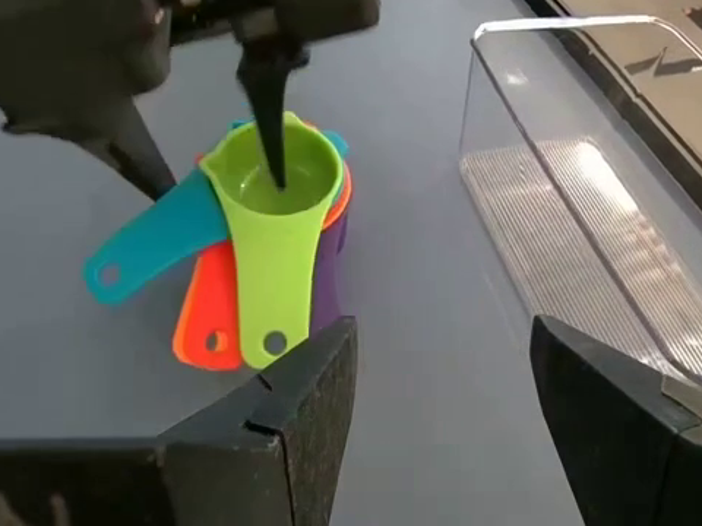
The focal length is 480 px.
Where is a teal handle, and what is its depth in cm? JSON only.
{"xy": [182, 225], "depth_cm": 22.5}
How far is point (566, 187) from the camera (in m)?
0.361
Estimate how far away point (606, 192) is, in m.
0.362
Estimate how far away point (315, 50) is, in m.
0.418
